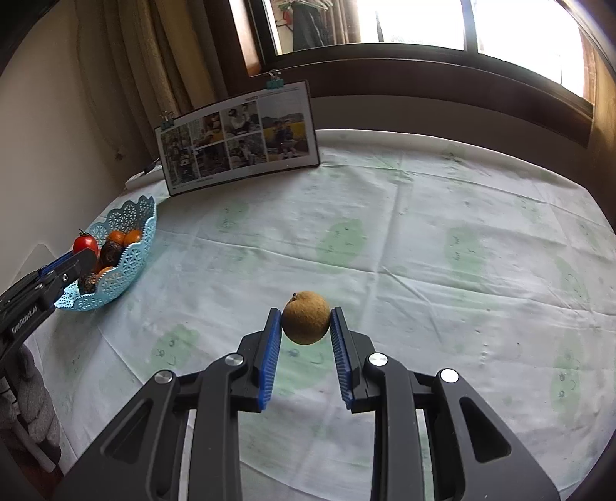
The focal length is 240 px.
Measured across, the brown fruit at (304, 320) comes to 0.9 inches.
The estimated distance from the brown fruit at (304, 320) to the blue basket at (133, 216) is 14.0 inches.
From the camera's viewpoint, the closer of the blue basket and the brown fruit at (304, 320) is the brown fruit.
